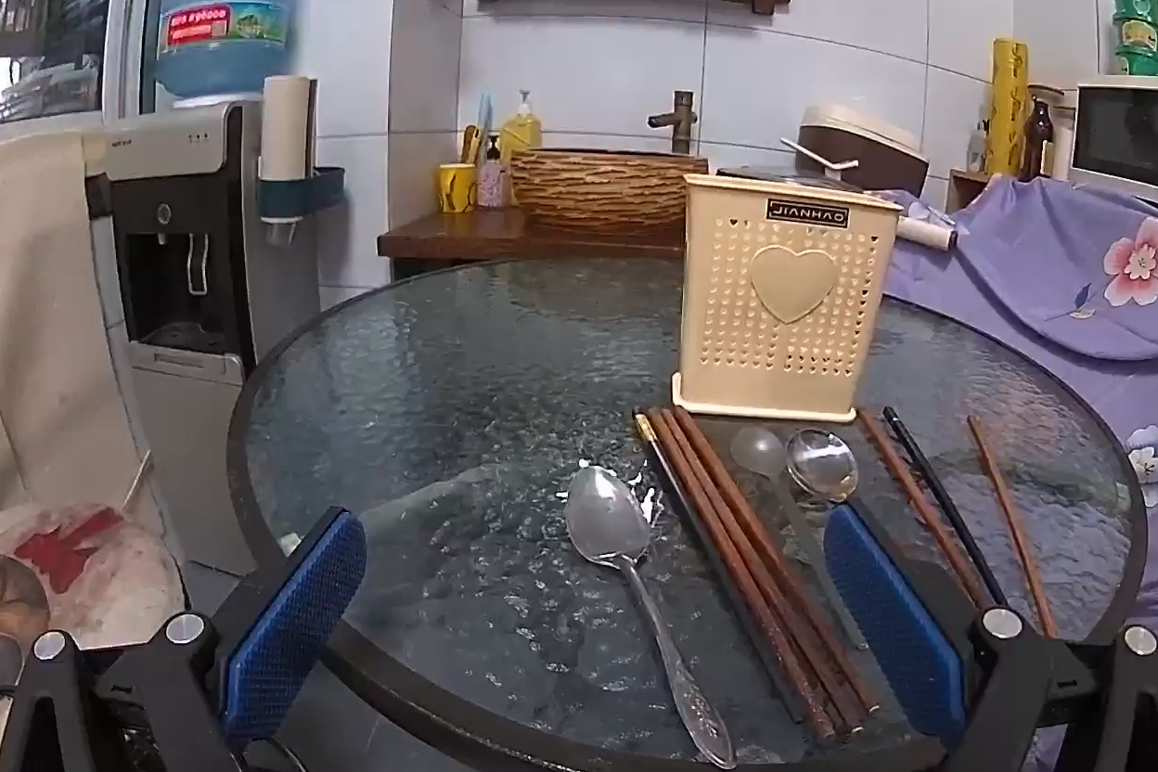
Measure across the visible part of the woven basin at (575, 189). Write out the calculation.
Physical span ≈ 13.5 cm
Edge pixels: (608, 230), (609, 152)
Span in the image = sqrt((609 - 608)^2 + (230 - 152)^2) = 78 px
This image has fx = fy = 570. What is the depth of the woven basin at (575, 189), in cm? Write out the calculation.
Distance from the camera = focal length * physical span / span in the image = 570 * 13.5 / 78 = 98.7 cm
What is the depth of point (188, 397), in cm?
83.9
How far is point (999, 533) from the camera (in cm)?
25.1
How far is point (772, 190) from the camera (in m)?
0.32
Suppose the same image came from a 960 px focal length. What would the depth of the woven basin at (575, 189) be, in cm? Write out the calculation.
Distance from the camera = focal length * physical span / span in the image = 960 * 13.5 / 78 = 166.2 cm
